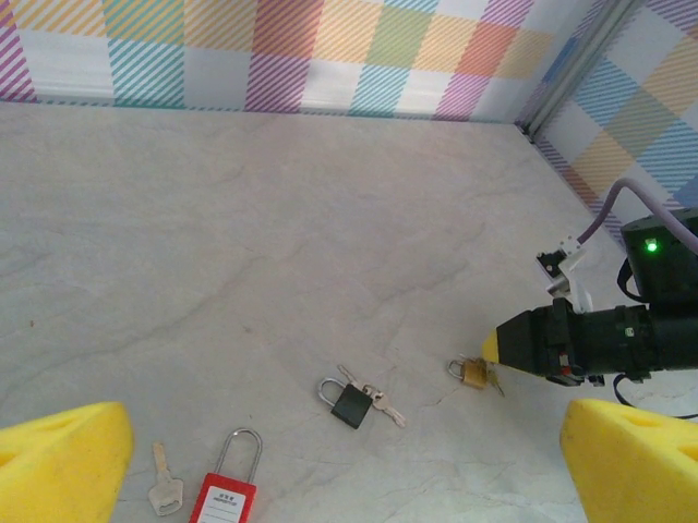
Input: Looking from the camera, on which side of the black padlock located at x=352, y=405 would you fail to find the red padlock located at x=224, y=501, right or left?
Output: right
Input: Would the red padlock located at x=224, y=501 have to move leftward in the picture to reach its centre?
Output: no
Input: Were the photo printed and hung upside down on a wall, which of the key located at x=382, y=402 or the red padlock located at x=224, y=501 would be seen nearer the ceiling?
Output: the red padlock
